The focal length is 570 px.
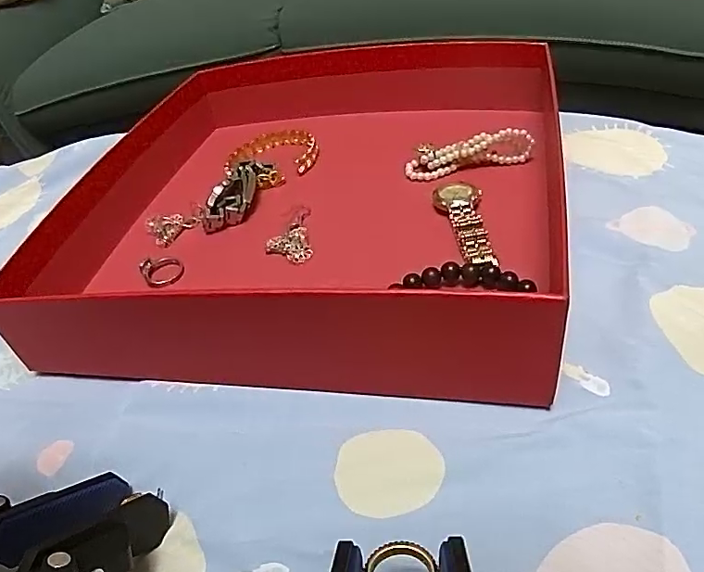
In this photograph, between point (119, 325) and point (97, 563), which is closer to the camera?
point (97, 563)

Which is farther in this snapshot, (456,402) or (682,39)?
(682,39)

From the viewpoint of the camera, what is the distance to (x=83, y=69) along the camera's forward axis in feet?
3.369

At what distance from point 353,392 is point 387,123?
21.7 cm

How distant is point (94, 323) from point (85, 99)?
3.401 ft

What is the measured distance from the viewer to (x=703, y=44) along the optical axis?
65.7cm

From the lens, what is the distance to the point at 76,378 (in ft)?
0.785

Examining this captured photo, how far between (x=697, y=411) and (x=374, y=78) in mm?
283

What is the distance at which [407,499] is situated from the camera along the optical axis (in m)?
0.162

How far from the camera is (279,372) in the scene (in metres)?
0.199

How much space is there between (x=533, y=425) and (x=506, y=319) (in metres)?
0.042

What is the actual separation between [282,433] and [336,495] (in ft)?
0.108

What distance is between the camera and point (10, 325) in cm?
22.1

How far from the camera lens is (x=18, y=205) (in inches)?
15.92

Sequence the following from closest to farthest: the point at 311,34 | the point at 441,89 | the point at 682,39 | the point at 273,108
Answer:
1. the point at 441,89
2. the point at 273,108
3. the point at 682,39
4. the point at 311,34

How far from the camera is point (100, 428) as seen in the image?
0.696ft

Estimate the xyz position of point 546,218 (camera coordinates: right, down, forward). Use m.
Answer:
(0.089, -0.034, 0.254)

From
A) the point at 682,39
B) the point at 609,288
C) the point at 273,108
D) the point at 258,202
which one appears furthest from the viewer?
the point at 682,39

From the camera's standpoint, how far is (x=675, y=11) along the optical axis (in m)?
0.666

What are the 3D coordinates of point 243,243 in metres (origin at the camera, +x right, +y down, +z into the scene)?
(-0.055, -0.023, 0.287)

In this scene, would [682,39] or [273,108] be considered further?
[682,39]

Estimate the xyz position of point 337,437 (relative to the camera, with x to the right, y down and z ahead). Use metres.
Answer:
(-0.005, 0.050, 0.185)

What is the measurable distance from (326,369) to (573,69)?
0.743 m
